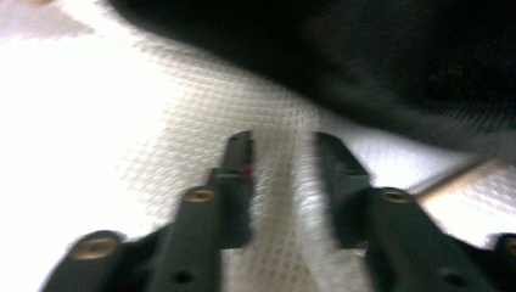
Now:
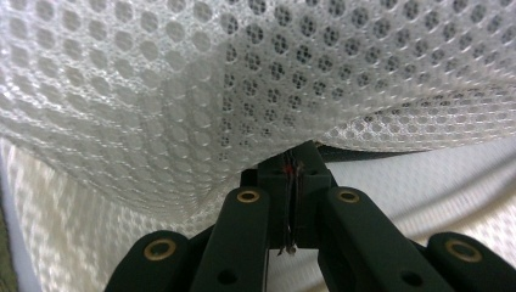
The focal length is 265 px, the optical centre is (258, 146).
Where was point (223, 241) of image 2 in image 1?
on the gripper
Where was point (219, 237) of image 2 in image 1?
on the gripper
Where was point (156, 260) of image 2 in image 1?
on the gripper
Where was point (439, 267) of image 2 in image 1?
on the gripper
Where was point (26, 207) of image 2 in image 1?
out of view
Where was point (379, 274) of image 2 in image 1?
on the gripper
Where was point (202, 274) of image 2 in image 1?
on the gripper
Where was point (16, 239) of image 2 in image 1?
out of view
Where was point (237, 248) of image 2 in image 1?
on the gripper
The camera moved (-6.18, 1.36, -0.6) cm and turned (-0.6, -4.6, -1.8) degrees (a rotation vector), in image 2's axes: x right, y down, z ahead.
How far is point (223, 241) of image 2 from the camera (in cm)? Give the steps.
In image 1: it moves with the camera, so can't triangulate
Estimated depth ≈ 5.8 cm
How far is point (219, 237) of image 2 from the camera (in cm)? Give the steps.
In image 1: it moves with the camera, so can't triangulate
Estimated depth ≈ 5.9 cm
